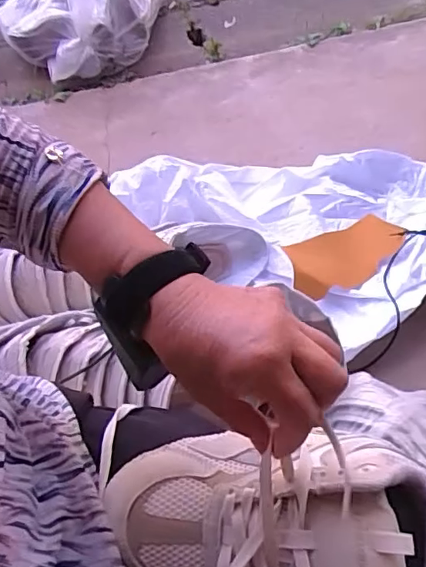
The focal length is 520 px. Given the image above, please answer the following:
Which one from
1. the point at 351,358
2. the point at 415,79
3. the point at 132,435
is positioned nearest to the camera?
the point at 132,435

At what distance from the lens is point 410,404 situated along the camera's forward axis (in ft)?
2.31

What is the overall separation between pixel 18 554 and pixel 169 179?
0.79 meters

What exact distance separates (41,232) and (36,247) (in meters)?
0.01

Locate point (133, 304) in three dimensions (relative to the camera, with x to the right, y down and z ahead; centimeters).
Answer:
(-4.8, 1.2, 31.9)

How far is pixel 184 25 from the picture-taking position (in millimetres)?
1636

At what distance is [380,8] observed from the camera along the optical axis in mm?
1639

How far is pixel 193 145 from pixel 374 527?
1.04 metres

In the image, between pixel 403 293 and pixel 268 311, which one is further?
pixel 403 293

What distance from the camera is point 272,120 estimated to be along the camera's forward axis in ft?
4.10

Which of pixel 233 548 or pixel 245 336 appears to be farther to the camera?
pixel 233 548

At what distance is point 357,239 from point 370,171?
20.9cm

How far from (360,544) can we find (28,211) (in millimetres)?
287

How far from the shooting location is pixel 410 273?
83.7 cm

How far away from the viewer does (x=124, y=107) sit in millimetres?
1319

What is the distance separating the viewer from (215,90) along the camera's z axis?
1.36 meters

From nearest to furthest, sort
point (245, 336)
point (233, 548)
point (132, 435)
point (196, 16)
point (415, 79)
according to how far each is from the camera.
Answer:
point (245, 336)
point (233, 548)
point (132, 435)
point (415, 79)
point (196, 16)

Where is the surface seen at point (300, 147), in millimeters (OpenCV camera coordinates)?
(204, -320, 1203)

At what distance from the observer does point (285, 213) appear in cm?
99.2

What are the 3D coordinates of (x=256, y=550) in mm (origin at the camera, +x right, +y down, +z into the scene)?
(27, 162, 330)

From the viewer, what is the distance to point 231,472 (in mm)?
370

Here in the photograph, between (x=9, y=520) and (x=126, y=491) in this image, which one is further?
(x=126, y=491)

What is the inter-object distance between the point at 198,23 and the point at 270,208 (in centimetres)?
96.7
